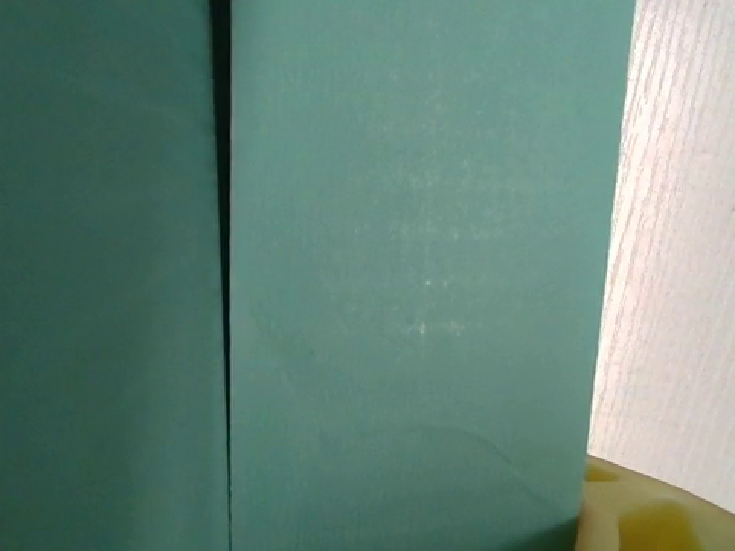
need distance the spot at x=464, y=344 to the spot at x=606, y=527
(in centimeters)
2.6 cm
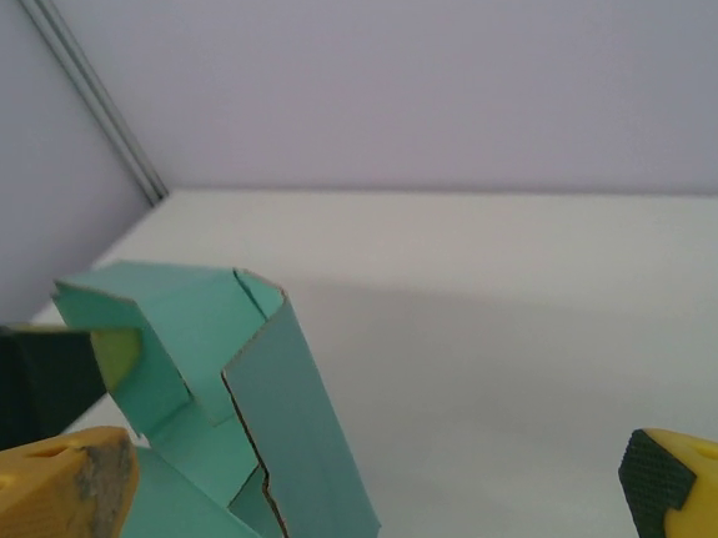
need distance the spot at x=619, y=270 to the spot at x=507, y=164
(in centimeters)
19.1 cm
